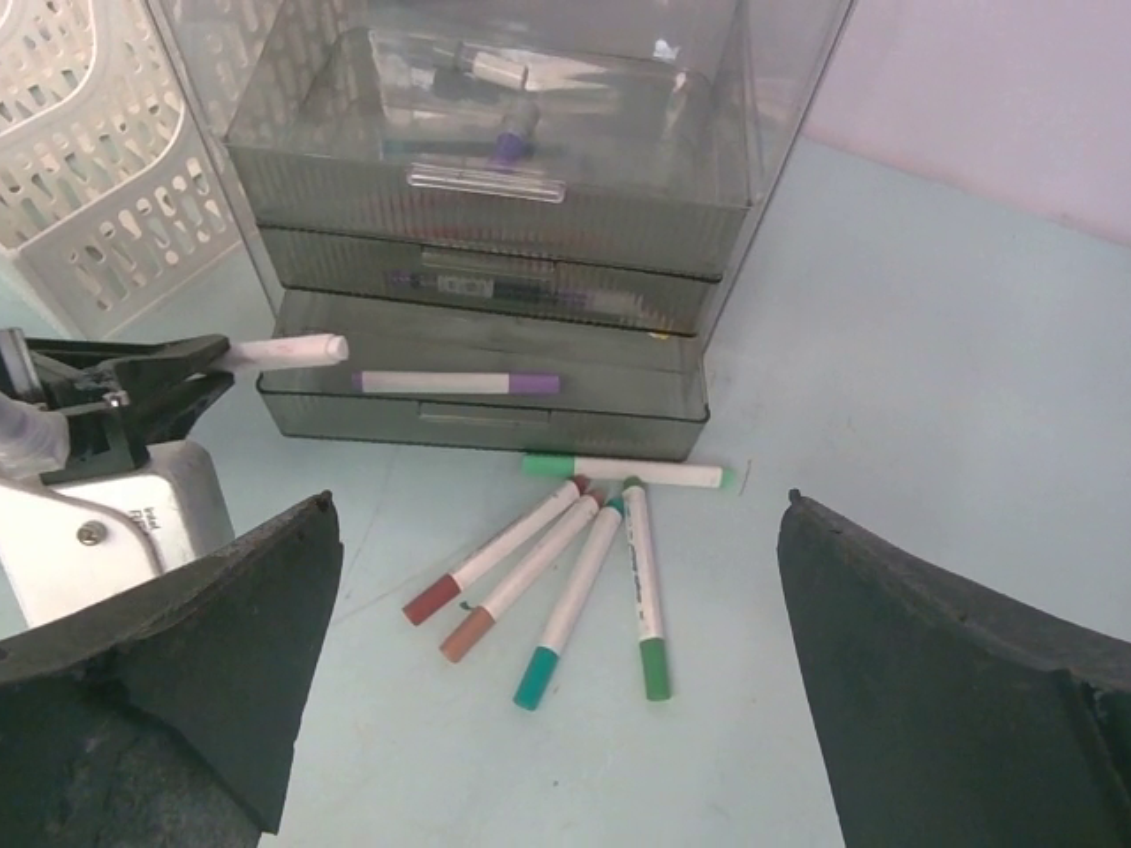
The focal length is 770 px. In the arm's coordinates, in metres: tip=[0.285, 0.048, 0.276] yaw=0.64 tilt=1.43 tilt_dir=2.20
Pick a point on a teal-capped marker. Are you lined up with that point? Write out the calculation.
Teal-capped marker: pixel (608, 516)
Going straight down, the gripper lands at: (523, 729)
Offset right in the picture ≈ 0.045 m
Offset up in the picture ≈ 0.110 m
Picture right, in the arm's axes = (cos(yaw), sin(yaw)) = (cos(0.64), sin(0.64)) = (0.802, 0.597)
Picture up, in the arm's axes = (-sin(yaw), cos(yaw)) = (-0.597, 0.802)
Move = offset right × picture right + offset up × picture up = 0.045 × (0.802, 0.597) + 0.110 × (-0.597, 0.802) = (-0.030, 0.115) m
Goal = tip + move = (0.285, 0.048) + (-0.030, 0.115) = (0.255, 0.163) m
Distance to move = √((-0.030)² + 0.115²) = 0.119 m
Lined up (within 0.02 m)? 0.119 ≥ 0.02, so no
